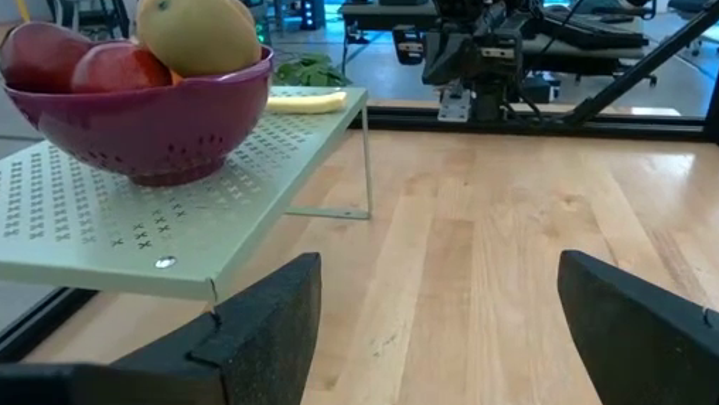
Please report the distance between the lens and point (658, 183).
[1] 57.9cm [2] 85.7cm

1

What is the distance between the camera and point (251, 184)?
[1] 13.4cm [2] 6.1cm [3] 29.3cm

3

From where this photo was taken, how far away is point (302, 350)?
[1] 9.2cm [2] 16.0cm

1

